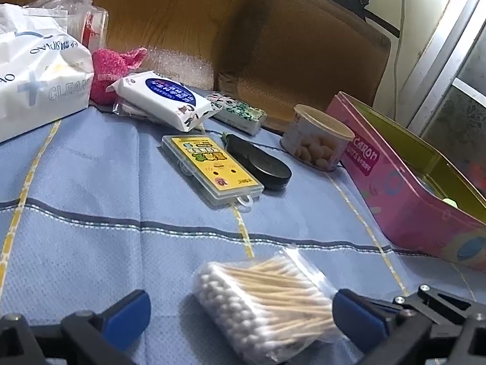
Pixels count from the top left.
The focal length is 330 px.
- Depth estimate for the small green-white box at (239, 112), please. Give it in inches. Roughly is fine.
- Looks like 16 inches.
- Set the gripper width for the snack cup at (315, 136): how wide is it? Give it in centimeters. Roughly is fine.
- The snack cup at (315, 136): about 8 centimeters.
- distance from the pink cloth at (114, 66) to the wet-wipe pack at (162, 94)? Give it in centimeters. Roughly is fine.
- I'd say 6 centimeters.
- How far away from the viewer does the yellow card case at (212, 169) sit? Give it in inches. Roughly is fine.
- About 11 inches.
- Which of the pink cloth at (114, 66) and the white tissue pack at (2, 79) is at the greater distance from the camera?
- Looks like the pink cloth.
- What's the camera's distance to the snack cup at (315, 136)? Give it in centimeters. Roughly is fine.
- The camera is 39 centimeters from the snack cup at (315, 136).
